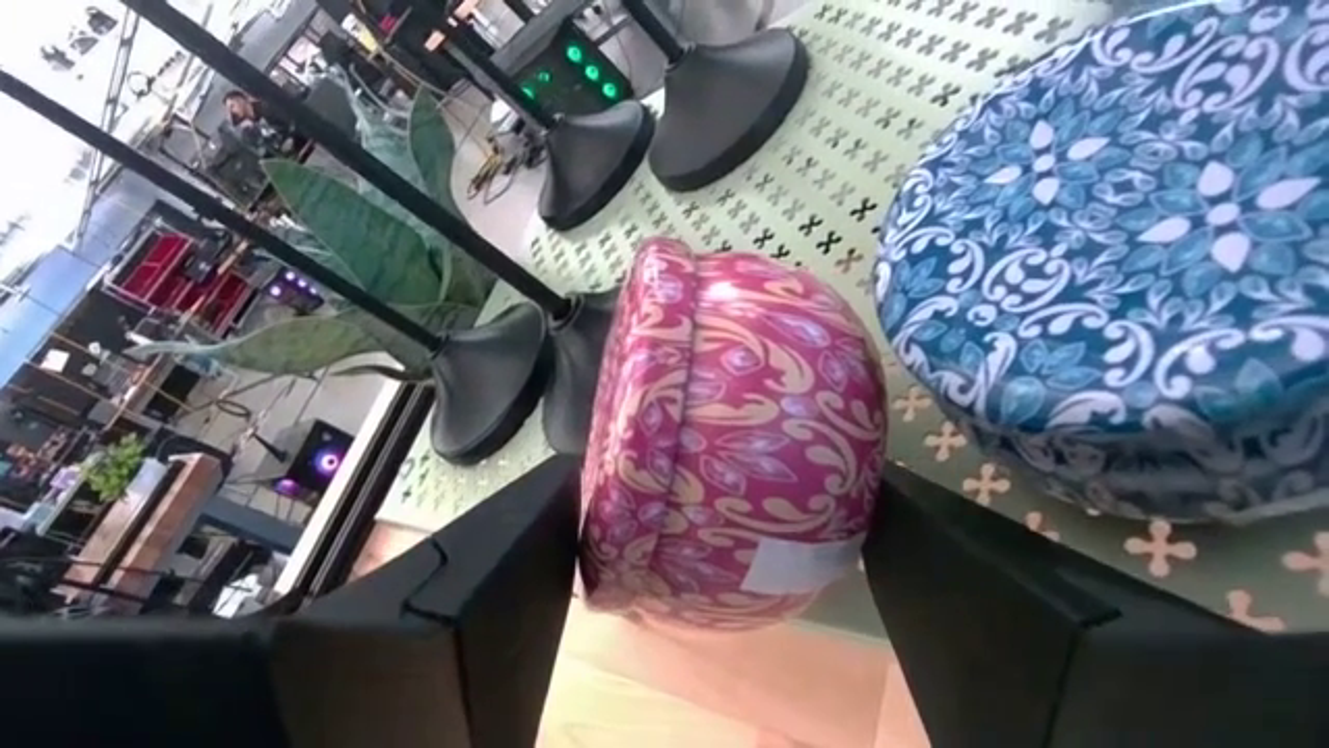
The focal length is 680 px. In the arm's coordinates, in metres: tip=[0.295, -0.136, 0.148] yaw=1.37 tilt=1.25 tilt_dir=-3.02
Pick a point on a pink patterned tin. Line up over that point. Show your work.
Pink patterned tin: pixel (727, 437)
Spot straight below the gripper: (727, 484)
Error right in the picture: about 0.017 m
Error up in the picture: about -0.011 m, ignoring height (the point only appears above the landing spot because of the viewpoint)
Picture right, in the arm's axes = (cos(yaw), sin(yaw)) = (cos(1.37), sin(1.37)) = (0.199, 0.980)
Picture up, in the arm's axes = (-sin(yaw), cos(yaw)) = (-0.980, 0.199)
Move = error right * picture right + error up * picture up = 0.017 * (0.199, 0.980) + (-0.011) * (-0.980, 0.199) = (0.014, 0.014) m
Target = tip + move = (0.295, -0.136) + (0.014, 0.014) = (0.309, -0.122) m
Distance to move = sqrt(0.014^2 + 0.014^2) = 0.01980 m
Lined up before moving (within 0.02 m)? 0.01980 < 0.02, so yes
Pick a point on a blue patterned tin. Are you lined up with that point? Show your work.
Blue patterned tin: pixel (1122, 229)
Spot straight below the gripper: (727, 484)
Error right in the picture: about 0.063 m
Error up in the picture: about 0.002 m
Picture right, in the arm's axes = (cos(yaw), sin(yaw)) = (cos(1.37), sin(1.37)) = (0.199, 0.980)
Picture up, in the arm's axes = (-sin(yaw), cos(yaw)) = (-0.980, 0.199)
Move = error right * picture right + error up * picture up = 0.063 * (0.199, 0.980) + 0.002 * (-0.980, 0.199) = (0.011, 0.062) m
Target = tip + move = (0.295, -0.136) + (0.011, 0.062) = (0.306, -0.074) m
Distance to move = sqrt(0.011^2 + 0.062^2) = 0.063 m
Lined up (within 0.02 m)? 0.063 >= 0.02, so no
